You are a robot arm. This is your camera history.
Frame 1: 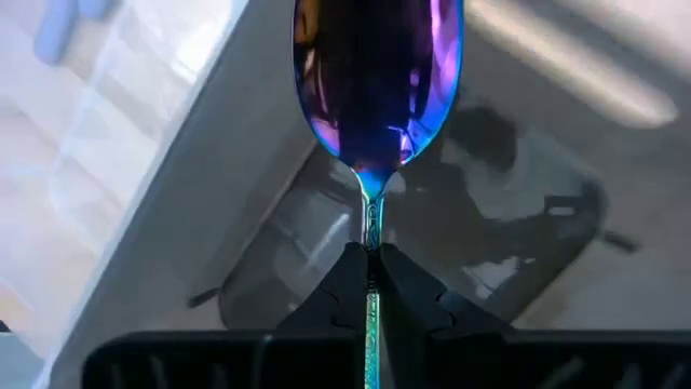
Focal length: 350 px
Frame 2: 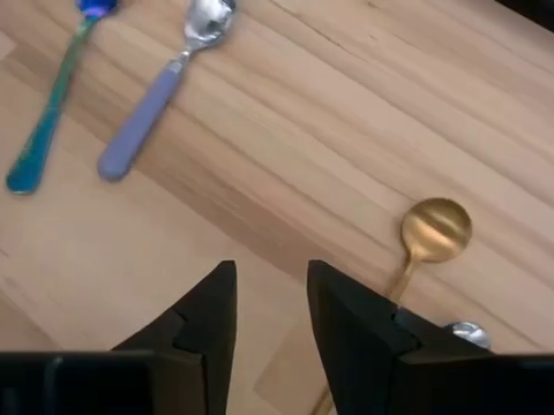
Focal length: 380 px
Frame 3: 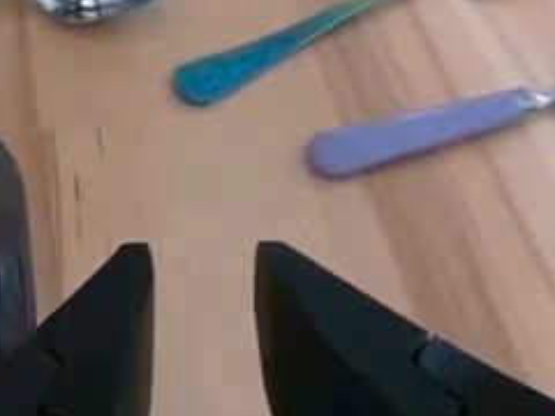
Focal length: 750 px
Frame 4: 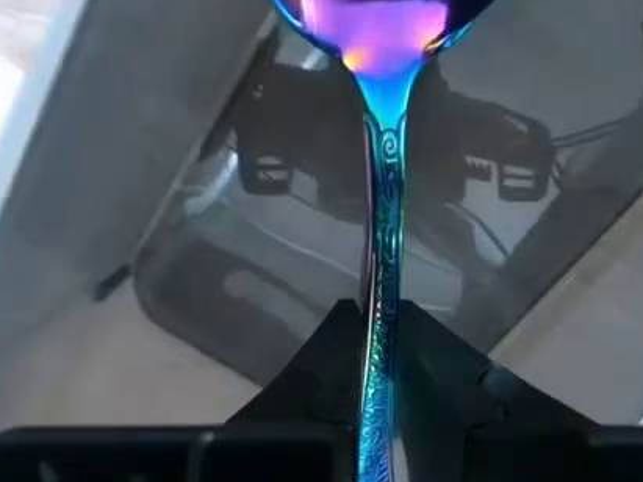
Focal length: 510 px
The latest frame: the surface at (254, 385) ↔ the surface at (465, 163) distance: 106 millimetres
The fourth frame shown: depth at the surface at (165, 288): 175 millimetres
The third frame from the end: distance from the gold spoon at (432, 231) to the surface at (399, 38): 153 millimetres
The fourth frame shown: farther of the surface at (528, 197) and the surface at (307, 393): the surface at (528, 197)
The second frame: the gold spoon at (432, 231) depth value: 235 millimetres
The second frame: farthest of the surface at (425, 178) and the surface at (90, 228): the surface at (425, 178)
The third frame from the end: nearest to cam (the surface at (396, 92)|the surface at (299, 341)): the surface at (299, 341)
